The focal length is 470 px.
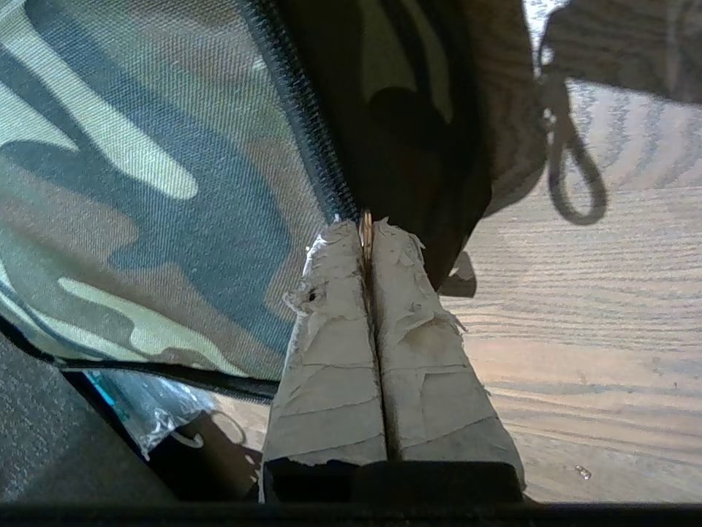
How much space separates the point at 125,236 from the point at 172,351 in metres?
0.083

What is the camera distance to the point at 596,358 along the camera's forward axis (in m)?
0.364

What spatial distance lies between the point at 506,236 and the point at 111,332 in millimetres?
261

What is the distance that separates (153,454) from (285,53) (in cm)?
84.2

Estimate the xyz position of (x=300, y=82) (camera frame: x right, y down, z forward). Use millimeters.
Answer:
(-15, -53, 136)

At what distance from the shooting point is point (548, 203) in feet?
0.992

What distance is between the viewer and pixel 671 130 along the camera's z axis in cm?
25.1

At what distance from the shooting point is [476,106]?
27.0 centimetres

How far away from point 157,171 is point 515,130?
0.207 meters

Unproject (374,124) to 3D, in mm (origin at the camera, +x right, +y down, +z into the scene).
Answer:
(8, -49, 167)

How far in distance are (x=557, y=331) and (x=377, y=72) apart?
271 millimetres

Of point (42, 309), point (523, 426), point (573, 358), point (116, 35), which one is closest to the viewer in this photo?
point (116, 35)

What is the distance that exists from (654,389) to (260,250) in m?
0.330

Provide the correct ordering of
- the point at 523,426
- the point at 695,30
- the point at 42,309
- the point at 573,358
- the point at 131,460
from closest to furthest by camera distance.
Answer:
the point at 695,30 < the point at 42,309 < the point at 573,358 < the point at 523,426 < the point at 131,460

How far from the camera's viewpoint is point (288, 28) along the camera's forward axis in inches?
5.10

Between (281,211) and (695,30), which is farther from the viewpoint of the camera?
(695,30)

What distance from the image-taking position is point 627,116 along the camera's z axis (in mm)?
255

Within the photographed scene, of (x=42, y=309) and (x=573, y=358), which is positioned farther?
(x=573, y=358)

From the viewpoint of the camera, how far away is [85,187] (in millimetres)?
188

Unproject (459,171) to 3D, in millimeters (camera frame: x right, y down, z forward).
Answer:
(55, -47, 247)

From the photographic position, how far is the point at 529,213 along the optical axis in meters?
0.313

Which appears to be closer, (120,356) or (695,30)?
(695,30)

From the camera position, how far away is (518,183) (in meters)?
0.302
